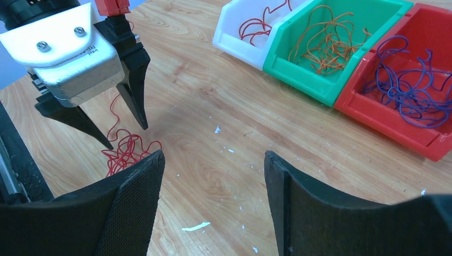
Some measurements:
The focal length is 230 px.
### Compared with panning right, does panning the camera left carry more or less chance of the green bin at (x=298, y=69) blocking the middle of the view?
less

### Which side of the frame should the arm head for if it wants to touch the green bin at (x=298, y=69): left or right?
right

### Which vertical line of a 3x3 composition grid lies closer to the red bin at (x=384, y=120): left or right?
right

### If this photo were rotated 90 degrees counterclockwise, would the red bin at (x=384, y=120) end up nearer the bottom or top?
top

